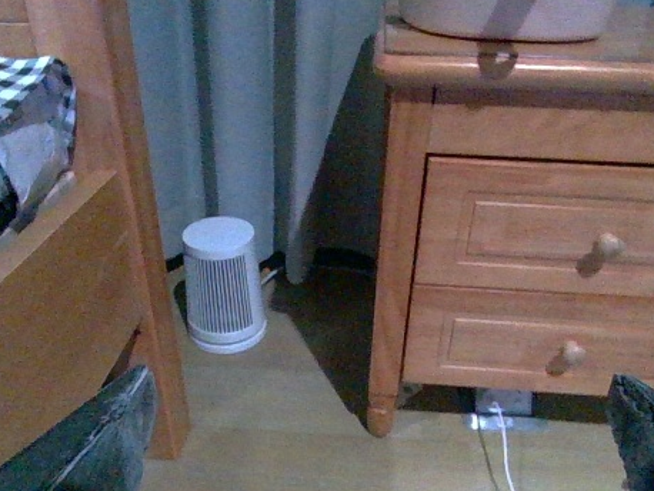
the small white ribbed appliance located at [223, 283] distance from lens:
86.6 centimetres
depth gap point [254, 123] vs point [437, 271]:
28.8 centimetres
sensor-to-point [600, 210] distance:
54.8 centimetres
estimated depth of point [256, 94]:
87.7 centimetres
